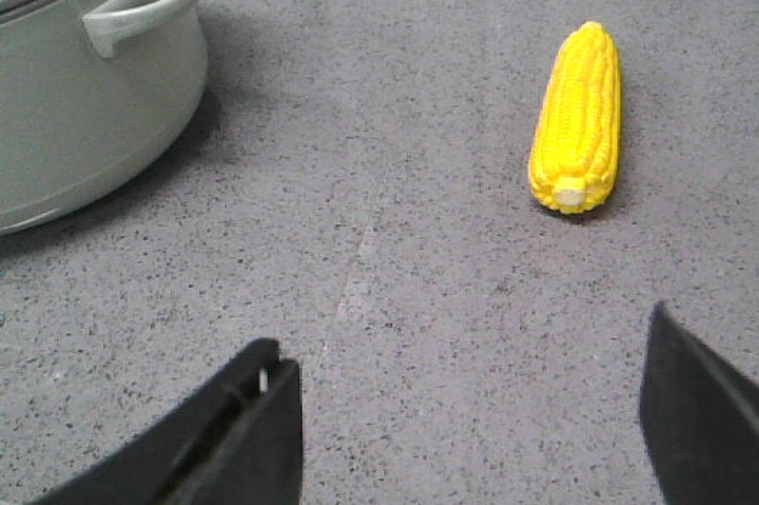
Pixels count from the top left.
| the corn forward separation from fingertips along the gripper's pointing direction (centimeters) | 28.6 |
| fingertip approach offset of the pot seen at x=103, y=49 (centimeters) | 25.7 |
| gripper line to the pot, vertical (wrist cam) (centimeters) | up: 1.3 |
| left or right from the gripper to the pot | left |
